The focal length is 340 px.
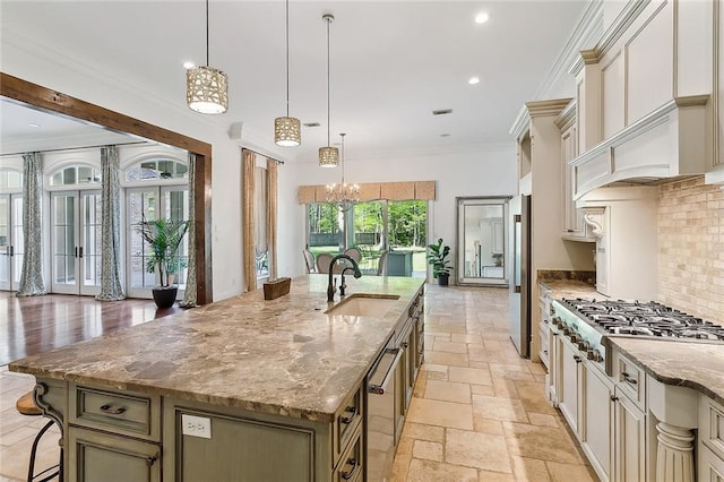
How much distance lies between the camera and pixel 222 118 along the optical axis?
5.92m

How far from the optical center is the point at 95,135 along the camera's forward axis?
660 centimetres

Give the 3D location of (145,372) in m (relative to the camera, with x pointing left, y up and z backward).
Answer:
(0.74, -0.45, -1.17)

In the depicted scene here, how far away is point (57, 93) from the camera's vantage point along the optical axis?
364 centimetres

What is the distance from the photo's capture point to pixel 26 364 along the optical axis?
1.23 meters

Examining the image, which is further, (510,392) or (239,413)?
(510,392)

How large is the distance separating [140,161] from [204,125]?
207 centimetres

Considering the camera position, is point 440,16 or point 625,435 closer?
point 625,435

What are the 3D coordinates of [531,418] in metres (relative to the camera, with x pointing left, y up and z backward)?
(-1.24, -1.29, -2.49)

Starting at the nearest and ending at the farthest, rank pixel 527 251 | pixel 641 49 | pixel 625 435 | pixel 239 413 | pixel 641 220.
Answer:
1. pixel 239 413
2. pixel 625 435
3. pixel 641 49
4. pixel 641 220
5. pixel 527 251

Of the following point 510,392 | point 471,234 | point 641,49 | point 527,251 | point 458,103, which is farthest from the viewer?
point 471,234

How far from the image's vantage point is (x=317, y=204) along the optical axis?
9117 millimetres

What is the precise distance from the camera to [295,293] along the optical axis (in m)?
2.66

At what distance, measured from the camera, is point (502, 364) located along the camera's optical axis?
346 centimetres

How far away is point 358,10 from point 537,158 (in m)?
2.22

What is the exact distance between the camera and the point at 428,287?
798cm

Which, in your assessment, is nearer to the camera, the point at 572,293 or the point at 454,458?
the point at 454,458

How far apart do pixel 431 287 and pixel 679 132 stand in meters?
6.74

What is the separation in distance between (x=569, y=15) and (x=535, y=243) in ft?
6.98

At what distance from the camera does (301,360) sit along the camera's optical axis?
50.4 inches

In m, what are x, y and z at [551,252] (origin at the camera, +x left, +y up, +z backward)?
(-1.88, -0.12, -3.39)

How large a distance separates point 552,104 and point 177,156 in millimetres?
6280

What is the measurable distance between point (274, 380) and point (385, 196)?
7.59m
